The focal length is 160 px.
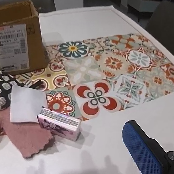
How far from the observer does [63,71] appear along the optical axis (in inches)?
16.12

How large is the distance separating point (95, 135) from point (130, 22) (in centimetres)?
52.3

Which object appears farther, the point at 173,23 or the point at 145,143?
the point at 173,23

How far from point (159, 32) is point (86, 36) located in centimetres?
32.3

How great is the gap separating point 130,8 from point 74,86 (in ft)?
8.49

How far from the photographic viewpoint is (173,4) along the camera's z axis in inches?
20.97

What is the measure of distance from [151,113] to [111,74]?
0.14m

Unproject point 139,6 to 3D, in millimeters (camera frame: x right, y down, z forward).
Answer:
(850, -1188, 2131)

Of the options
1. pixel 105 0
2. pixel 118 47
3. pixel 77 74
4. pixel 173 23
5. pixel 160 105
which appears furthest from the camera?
pixel 105 0

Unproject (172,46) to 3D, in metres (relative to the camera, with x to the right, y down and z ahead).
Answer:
(0.339, -0.147, 0.544)

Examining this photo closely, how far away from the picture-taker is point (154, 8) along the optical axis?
217.5 cm

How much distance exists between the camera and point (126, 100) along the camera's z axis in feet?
1.17

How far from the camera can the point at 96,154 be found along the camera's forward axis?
0.27 meters

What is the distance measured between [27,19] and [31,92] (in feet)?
0.51

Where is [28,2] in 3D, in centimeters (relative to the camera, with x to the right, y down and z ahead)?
(-16.0, -24.2, 38.6)

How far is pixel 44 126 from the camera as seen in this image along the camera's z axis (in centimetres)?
26.7

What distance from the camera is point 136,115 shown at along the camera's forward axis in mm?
330

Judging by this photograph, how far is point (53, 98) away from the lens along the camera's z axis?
347 mm

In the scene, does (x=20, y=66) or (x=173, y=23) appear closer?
(x=20, y=66)

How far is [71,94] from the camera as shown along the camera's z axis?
358mm

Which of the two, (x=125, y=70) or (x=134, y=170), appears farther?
(x=125, y=70)

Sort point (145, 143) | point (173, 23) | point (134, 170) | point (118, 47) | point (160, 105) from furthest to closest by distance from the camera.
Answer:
point (173, 23) > point (118, 47) > point (160, 105) > point (134, 170) > point (145, 143)

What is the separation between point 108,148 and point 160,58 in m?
0.34
